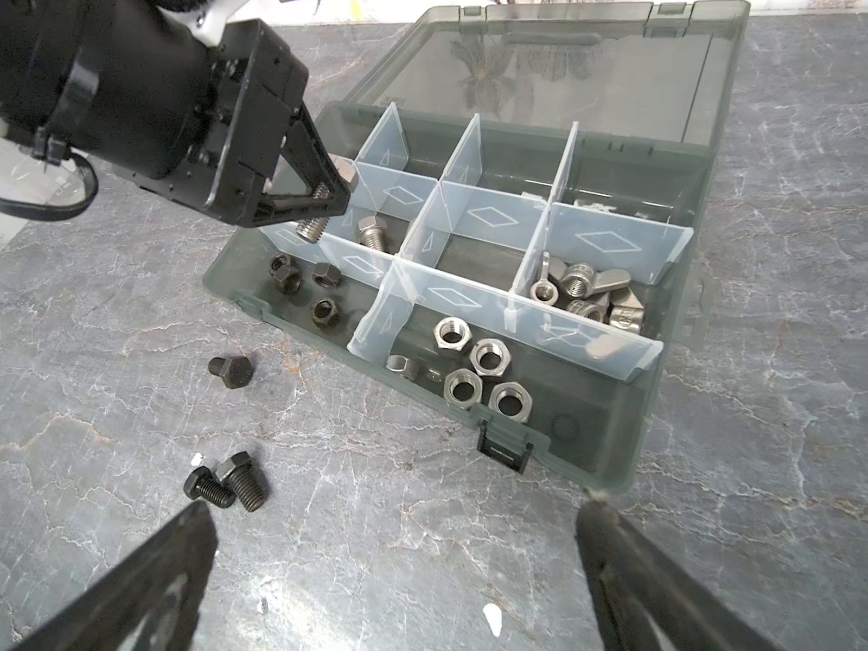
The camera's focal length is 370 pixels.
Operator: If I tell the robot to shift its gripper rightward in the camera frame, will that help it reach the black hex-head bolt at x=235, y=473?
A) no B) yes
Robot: A) no
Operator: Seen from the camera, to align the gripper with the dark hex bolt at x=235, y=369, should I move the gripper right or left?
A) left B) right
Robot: A) left
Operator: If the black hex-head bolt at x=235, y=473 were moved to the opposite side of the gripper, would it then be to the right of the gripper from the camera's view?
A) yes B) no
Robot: A) yes
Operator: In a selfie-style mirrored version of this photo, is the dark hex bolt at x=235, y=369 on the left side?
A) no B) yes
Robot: A) no
